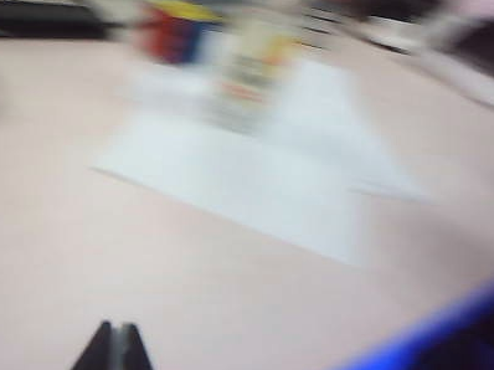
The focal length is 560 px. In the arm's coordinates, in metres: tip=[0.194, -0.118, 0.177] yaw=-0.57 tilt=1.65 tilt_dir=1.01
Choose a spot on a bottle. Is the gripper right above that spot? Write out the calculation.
Bottle: at (260, 55)
Going straight down, the gripper lands: below the image
Offset right in the image ~ 0.101 m
Offset up in the image ~ 0.404 m
Image right, in the arm's axes = (cos(yaw), sin(yaw)) = (cos(-0.57), sin(-0.57)) = (0.842, -0.540)
Image up, in the arm's axes = (-sin(yaw), cos(yaw)) = (0.540, 0.842)
Move = offset right * image right + offset up * image up = 0.101 * (0.842, -0.540) + 0.404 * (0.540, 0.842) = (0.303, 0.286) m
Goal = tip + move = (0.194, -0.118) + (0.303, 0.286) = (0.497, 0.168) m
Length of the move = sqrt(0.303**2 + 0.286**2) = 0.417 m
Lined up (within 0.02 m)? 0.417 >= 0.02, so no
